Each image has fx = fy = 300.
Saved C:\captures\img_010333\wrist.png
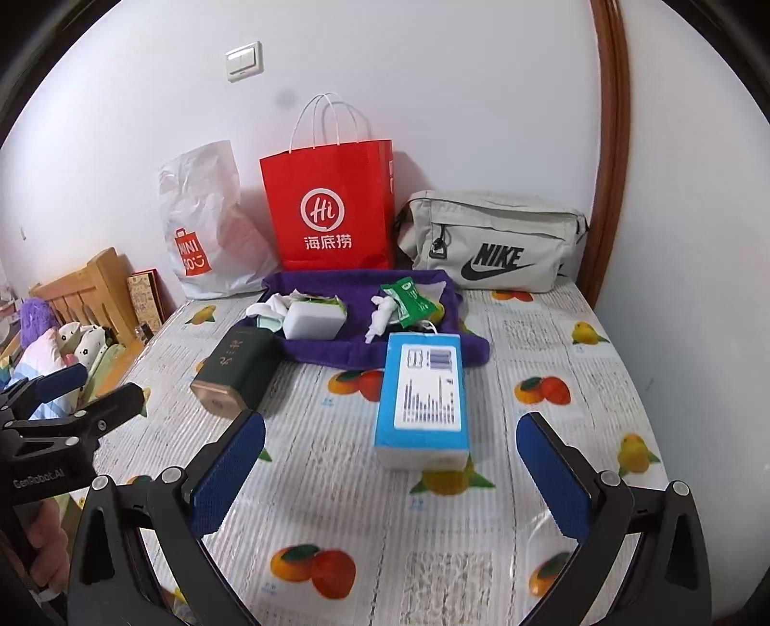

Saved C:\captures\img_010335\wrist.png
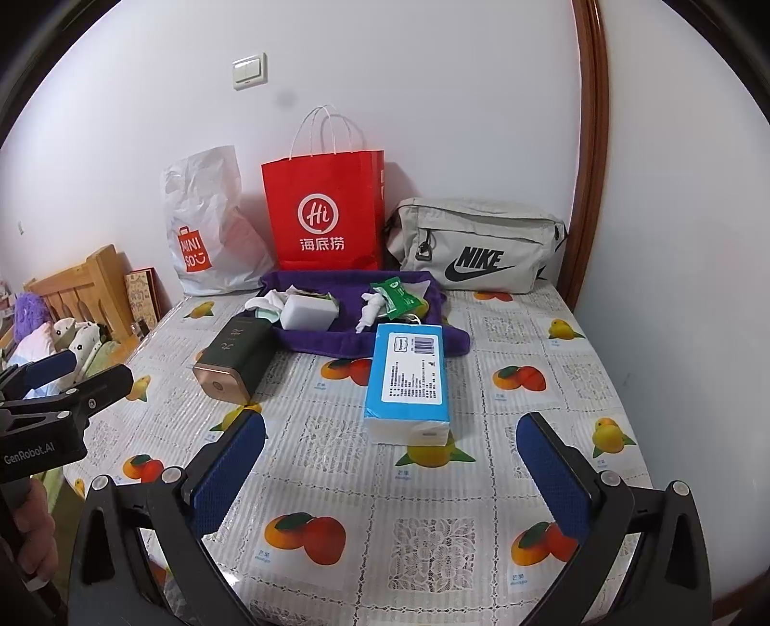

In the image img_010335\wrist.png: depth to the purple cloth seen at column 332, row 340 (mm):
425
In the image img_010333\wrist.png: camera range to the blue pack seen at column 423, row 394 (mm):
294
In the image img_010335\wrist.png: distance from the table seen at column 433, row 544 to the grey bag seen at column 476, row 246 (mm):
495
